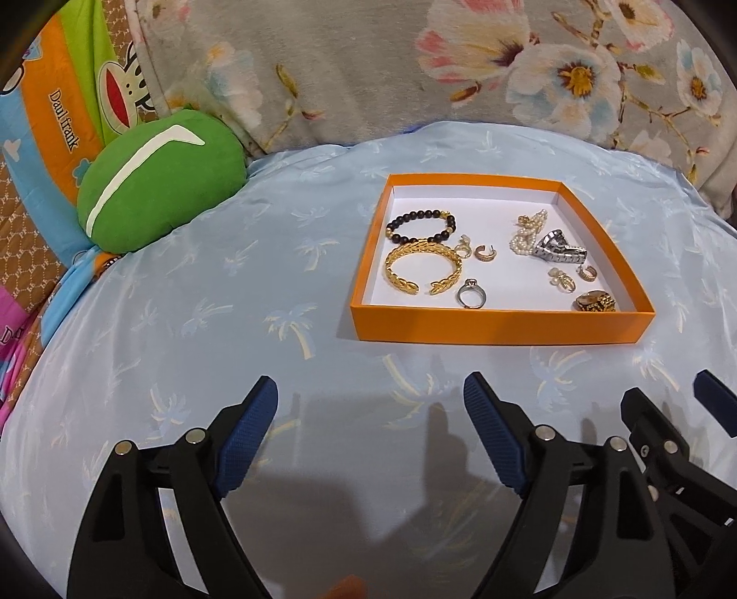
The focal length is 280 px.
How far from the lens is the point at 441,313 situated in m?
0.15

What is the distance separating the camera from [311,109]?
402mm

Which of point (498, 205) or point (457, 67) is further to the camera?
point (457, 67)

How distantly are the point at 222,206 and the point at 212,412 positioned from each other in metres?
0.34

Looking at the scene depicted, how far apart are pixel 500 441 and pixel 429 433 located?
2.40 inches

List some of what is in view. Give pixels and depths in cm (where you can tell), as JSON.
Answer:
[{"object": "pale blue palm-print cloth", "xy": [194, 294], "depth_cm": 24.1}, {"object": "black bead bracelet", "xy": [420, 225]}, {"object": "silver stone ring", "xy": [471, 293]}, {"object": "silver link band", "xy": [560, 248]}, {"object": "shallow orange tray", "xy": [500, 327], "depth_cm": 14.8}, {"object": "pearl strand", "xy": [528, 234]}]

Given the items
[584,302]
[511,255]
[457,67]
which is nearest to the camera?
[584,302]

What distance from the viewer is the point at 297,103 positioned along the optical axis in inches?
15.54

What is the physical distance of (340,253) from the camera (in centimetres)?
25.5

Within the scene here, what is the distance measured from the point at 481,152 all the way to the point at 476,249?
21.5cm

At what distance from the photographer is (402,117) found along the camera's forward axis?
15.99 inches

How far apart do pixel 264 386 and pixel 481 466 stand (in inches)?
4.13

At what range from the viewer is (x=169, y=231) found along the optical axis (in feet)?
1.25

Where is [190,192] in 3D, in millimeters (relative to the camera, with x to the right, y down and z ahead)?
(-297, -178, 380)

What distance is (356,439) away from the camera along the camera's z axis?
13.1 cm

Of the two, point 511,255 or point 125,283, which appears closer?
point 511,255

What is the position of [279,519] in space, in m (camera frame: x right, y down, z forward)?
(-0.043, 0.106, 0.101)

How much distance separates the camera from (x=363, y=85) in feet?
1.19
